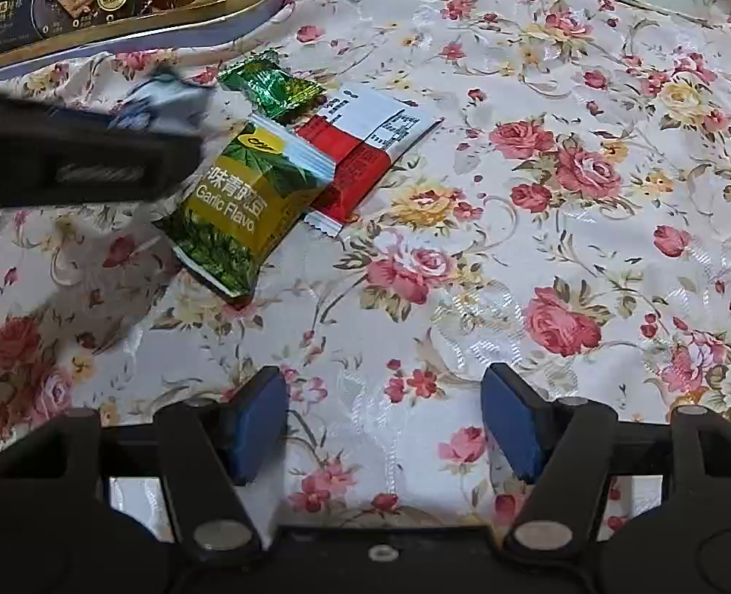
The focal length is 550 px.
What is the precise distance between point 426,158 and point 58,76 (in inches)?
9.30

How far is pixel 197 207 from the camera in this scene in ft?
0.629

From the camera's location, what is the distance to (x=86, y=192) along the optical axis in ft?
0.452

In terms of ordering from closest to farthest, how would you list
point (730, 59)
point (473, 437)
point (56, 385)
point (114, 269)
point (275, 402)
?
point (275, 402) → point (473, 437) → point (56, 385) → point (114, 269) → point (730, 59)

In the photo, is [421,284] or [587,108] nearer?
[421,284]

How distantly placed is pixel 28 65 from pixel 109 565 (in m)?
0.343

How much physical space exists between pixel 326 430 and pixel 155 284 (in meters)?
0.092

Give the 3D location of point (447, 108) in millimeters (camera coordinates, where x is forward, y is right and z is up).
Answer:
(238, 37, 86)

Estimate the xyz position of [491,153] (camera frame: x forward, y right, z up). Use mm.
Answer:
(221, 53, 60)

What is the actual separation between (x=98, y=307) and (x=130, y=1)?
0.199 metres

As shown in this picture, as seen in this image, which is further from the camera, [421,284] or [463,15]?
[463,15]

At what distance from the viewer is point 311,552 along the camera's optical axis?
0.189 ft

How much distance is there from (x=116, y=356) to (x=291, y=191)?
3.56 inches

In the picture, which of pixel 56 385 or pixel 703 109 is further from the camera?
pixel 703 109

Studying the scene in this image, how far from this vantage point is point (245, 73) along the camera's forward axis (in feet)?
0.814

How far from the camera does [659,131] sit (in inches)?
8.51

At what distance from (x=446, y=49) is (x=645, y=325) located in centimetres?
17.3

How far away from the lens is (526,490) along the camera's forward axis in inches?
5.84

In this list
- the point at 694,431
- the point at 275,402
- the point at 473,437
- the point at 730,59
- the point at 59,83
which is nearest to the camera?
the point at 694,431

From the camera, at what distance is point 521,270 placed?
0.619 ft

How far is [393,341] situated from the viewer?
180mm

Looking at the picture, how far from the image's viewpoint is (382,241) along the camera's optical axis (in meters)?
0.202

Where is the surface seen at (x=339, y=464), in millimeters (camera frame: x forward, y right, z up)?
(160, -8, -51)
